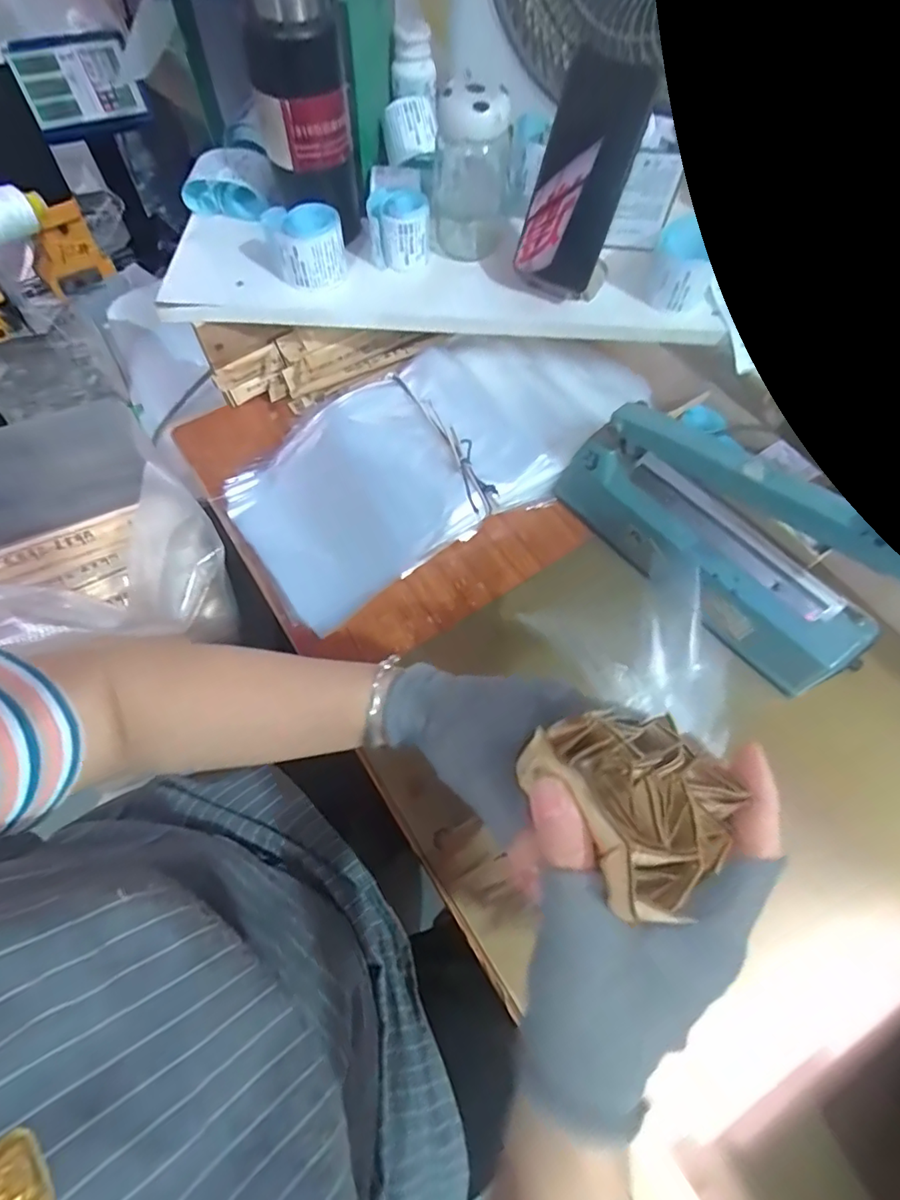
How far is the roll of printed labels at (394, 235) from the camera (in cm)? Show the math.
Edge pixels: (397, 188), (397, 272)
Physical size across the line of sight ≈ 8.6 cm
Size in pixels = 272 − 188 = 84 px
Focal length ≈ 530 px
Distance from the camera = focal length × physical size ÷ size in pixels = 530 × 8.6 ÷ 84 = 54.3 cm
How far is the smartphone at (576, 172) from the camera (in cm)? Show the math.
Edge pixels: (619, 60), (543, 289)
Physical size across the line of sight ≈ 21.6 cm
Size in pixels = √((619 − 543)² + (289 − 60)²) = 241 px
Distance from the camera = focal length × physical size ÷ size in pixels = 530 × 21.6 ÷ 241 = 47.5 cm
